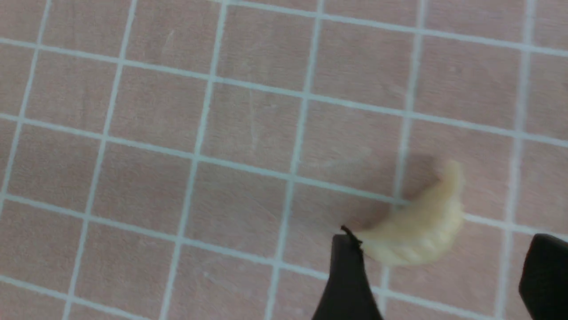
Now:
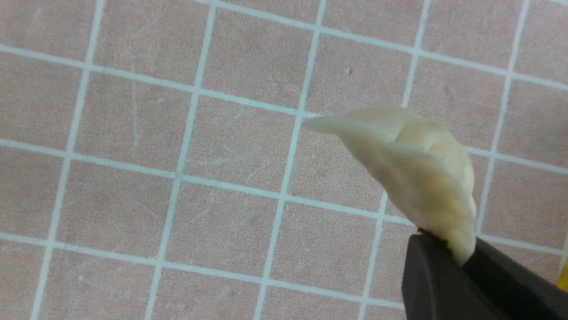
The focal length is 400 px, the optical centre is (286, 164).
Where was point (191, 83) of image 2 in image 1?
[301, 89]
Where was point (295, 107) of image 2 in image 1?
[403, 109]
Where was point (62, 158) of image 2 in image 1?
[190, 160]
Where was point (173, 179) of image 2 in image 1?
[287, 180]
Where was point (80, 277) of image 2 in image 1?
[206, 274]
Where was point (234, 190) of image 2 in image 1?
[344, 189]
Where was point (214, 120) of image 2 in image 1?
[324, 123]
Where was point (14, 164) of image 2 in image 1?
[150, 168]
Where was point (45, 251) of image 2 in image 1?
[175, 247]
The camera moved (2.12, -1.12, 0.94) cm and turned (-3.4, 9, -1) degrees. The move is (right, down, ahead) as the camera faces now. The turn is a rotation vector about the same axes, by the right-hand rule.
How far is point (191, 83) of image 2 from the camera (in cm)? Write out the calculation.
Match in image 1: (301, 89)
Lens distortion: small
Corrected for the turn = (301, 89) rotated by (3.4, -9, 1) degrees = (239, 63)
Disparity in x = 239 − 191 = 48 px
Pixels from centre = 239 − 286 = -47 px
Depth = (focal length × move right − pixels from centre × move ahead) / disparity = (400 × 2.12 − (-47) × 0.94) / 48 = (848 − (-44.18)) / 48 = 892.18 / 48 = 18.6 cm
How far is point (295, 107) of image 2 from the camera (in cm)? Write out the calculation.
Match in image 1: (403, 109)
Lens distortion: small
Corrected for the turn = (403, 109) rotated by (3.4, -9, 1) degrees = (339, 88)
Disparity in x = 339 − 295 = 44 px
Pixels from centre = 339 − 286 = 53 px
Depth = (focal length × move right − pixels from centre × move ahead) / disparity = (400 × 2.12 − 53 × 0.94) / 44 = (848 − 49.82) / 44 = 798.18 / 44 = 18.1 cm
